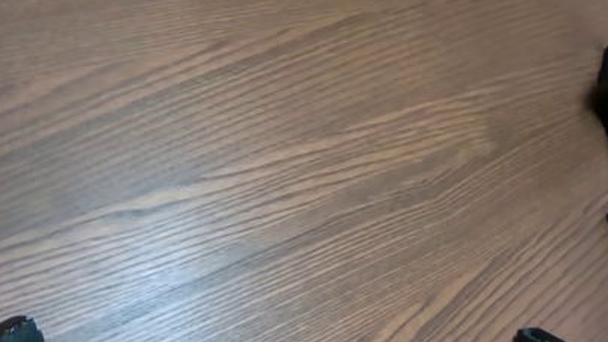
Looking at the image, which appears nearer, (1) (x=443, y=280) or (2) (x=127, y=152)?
(2) (x=127, y=152)

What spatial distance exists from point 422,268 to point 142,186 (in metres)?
0.240

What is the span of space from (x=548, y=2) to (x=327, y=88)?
0.404 meters

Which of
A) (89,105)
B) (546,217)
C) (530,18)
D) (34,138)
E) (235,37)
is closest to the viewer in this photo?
(34,138)

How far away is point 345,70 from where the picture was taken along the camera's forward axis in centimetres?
49.1

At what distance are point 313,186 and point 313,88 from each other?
0.103 metres

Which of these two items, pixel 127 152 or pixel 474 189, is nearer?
pixel 127 152

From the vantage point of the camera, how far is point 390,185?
449 mm

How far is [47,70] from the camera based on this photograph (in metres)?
0.376

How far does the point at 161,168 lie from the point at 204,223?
55mm

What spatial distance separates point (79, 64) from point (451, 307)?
366 mm

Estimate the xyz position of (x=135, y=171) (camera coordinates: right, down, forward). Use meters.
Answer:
(-0.128, 0.001, 0.367)

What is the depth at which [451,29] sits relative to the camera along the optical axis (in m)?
0.579

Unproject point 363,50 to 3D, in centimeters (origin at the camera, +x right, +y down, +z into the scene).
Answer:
(6.1, -12.4, 51.2)

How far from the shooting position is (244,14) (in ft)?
1.561

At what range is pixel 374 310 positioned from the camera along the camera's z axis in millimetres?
389

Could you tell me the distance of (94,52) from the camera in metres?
0.398

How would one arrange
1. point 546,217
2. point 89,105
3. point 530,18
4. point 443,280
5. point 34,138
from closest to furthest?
1. point 34,138
2. point 89,105
3. point 443,280
4. point 546,217
5. point 530,18

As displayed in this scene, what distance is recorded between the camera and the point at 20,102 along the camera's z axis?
35.7 cm

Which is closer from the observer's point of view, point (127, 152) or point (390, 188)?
point (127, 152)

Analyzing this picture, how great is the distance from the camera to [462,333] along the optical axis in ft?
1.341

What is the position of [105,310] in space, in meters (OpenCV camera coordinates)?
(-0.132, 0.093, 0.318)

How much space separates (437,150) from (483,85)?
122 millimetres
